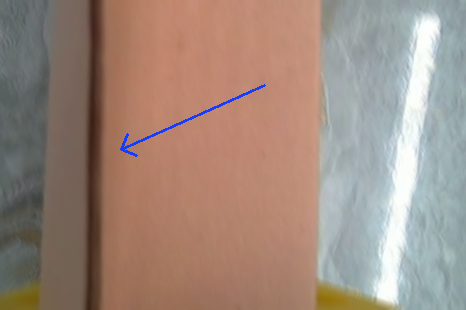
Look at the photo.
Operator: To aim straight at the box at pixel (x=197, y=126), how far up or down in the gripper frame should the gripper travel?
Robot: Up 0.048 m.
